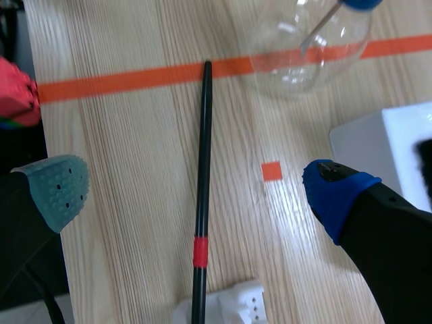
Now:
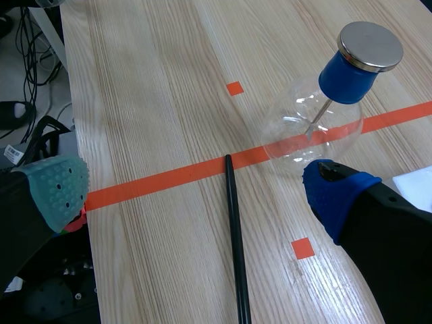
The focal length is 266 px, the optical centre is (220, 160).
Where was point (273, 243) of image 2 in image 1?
[242, 162]
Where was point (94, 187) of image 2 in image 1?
[49, 78]
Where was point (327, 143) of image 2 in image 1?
[322, 63]
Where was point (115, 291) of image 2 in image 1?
hidden
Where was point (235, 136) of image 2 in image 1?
[220, 40]
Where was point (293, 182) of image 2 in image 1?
[275, 102]
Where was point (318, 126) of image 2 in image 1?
[316, 39]
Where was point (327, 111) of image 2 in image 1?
[331, 20]
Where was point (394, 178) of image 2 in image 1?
[382, 111]
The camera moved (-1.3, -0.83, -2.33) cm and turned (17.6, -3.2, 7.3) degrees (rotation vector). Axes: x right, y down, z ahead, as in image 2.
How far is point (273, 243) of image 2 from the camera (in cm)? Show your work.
In image 1: (242, 162)
Lens distortion: small
Without the rotation = (242, 162) rotated by (-17.6, 3.2, -7.3) degrees = (264, 243)
Disparity in x = 264 - 273 = -9 px, too small to triangulate
Depth: about 27.6 cm
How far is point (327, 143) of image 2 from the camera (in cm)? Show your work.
In image 1: (322, 63)
Lens distortion: small
Without the rotation = (322, 63) rotated by (-17.6, 3.2, -7.3) degrees = (324, 135)
Disparity in y = 135 - 143 = -8 px, too small to triangulate
Depth: about 25.2 cm
